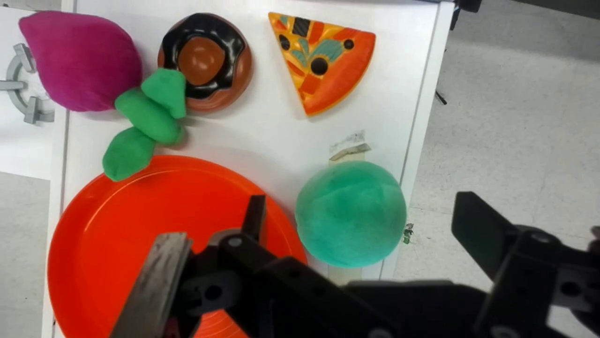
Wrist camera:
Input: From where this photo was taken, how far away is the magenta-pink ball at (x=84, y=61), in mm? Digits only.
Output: 198
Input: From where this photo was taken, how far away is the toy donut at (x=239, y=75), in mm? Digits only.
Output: 215
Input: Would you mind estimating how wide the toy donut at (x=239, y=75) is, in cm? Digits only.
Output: 4.3
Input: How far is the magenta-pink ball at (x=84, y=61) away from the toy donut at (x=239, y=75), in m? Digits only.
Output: 0.088
